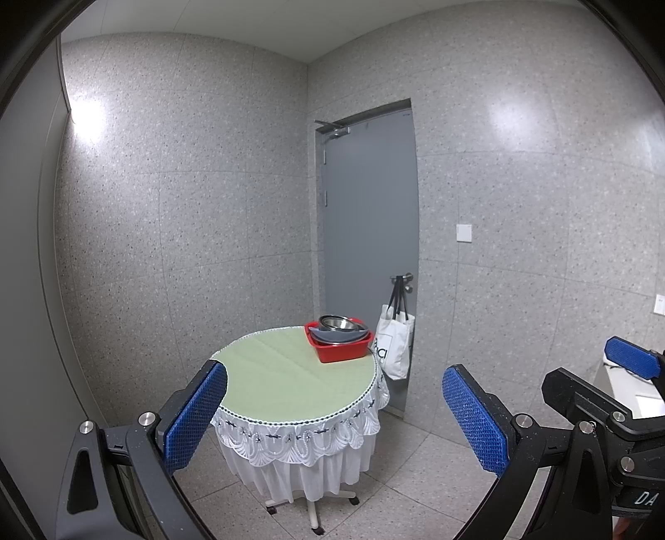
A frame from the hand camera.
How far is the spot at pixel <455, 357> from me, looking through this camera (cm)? about 152 cm
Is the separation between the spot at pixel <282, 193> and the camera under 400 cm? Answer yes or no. yes
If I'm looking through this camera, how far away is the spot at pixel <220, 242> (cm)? about 167 cm
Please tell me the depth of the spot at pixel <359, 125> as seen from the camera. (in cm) about 187 cm
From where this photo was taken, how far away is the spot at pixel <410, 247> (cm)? about 173 cm
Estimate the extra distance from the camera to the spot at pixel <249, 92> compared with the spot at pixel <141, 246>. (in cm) about 34 cm
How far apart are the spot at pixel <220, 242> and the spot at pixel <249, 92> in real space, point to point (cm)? about 123 cm
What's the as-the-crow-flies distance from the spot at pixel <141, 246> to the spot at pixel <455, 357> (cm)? about 208 cm
